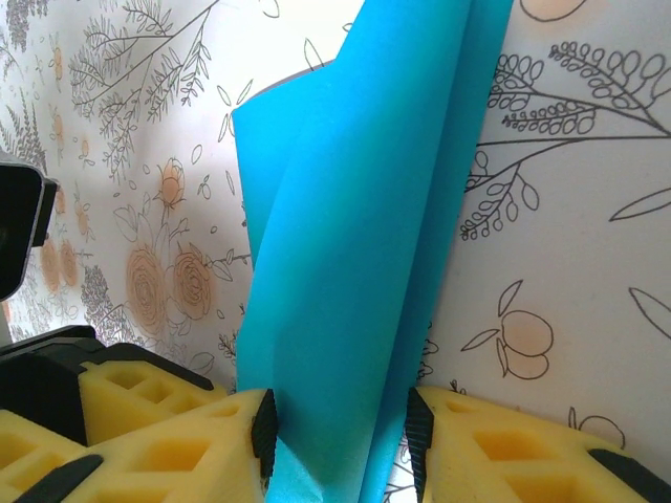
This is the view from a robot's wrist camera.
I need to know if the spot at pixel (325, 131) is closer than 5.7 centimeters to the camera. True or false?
false

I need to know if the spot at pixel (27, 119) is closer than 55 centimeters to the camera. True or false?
true

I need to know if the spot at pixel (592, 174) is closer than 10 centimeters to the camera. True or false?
true

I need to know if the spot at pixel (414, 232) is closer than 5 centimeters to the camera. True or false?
false

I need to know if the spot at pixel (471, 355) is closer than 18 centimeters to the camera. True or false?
true

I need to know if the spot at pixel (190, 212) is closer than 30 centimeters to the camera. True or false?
true

